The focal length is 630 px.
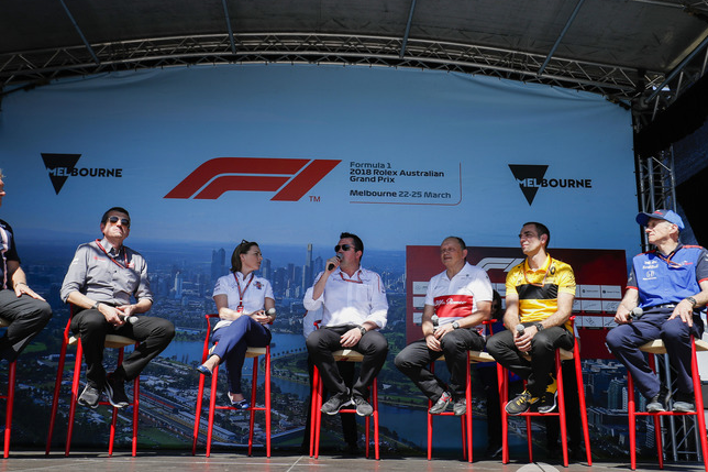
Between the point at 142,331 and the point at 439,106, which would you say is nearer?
the point at 142,331

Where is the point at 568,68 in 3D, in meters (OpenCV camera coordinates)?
(1.85, -1.44, 5.55)

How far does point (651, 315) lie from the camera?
333cm

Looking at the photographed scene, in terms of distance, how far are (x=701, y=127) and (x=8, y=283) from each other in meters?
4.99

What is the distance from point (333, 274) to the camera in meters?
4.24

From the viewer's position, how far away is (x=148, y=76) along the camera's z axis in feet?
18.0

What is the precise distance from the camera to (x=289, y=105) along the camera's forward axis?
5.52 metres

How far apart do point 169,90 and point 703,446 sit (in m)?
4.69

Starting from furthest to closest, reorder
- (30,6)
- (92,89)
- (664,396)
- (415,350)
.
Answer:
(92,89) → (30,6) → (415,350) → (664,396)

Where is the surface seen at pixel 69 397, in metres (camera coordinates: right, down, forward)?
(-2.17, 1.23, 4.73)

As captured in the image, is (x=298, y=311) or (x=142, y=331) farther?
(x=298, y=311)

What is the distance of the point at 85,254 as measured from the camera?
12.0 ft

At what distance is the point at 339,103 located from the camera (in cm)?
555

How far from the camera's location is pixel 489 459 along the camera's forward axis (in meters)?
3.93

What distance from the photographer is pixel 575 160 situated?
18.1 feet

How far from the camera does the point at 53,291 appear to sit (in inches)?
195

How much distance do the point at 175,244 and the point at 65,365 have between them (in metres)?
1.27

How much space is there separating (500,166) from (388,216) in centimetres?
107

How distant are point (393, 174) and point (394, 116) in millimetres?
540

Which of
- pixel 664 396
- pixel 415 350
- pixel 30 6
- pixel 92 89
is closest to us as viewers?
pixel 664 396

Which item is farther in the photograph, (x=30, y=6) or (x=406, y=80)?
(x=406, y=80)

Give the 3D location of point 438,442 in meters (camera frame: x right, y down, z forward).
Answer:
(0.64, 1.57, 4.77)

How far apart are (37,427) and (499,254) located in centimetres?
385
